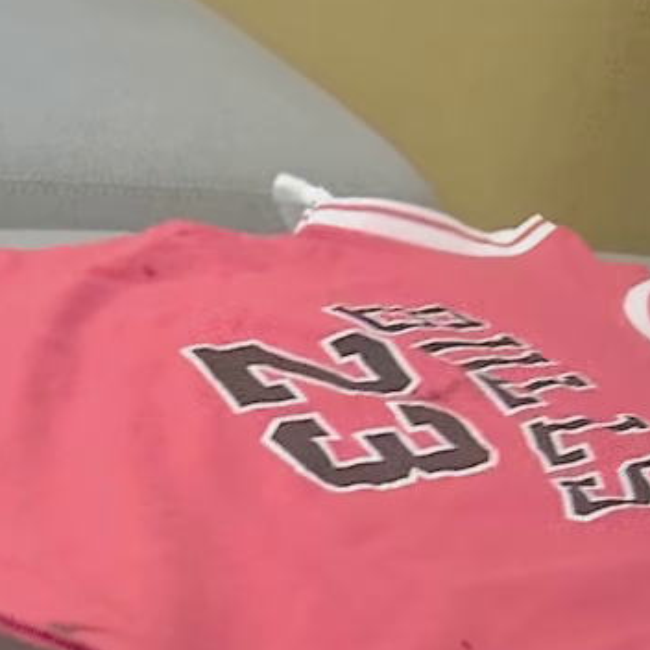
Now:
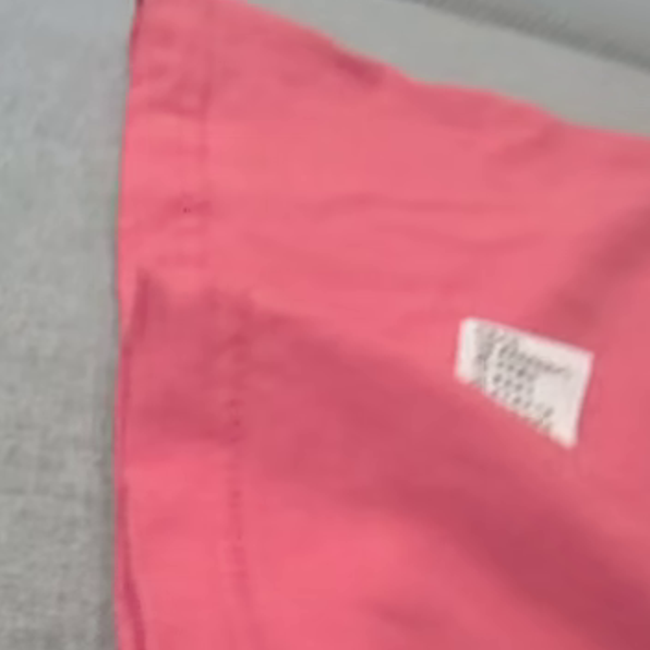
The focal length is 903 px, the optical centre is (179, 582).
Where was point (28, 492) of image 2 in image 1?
out of view
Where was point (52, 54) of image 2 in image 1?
out of view
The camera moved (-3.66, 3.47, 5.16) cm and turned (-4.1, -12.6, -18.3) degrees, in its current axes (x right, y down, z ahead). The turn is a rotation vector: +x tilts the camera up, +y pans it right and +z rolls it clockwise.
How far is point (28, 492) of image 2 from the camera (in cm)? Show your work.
In image 1: out of view, so can't triangulate
Depth ≈ 13.4 cm
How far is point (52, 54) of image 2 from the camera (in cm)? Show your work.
In image 1: out of view, so can't triangulate
Depth ≈ 21.7 cm
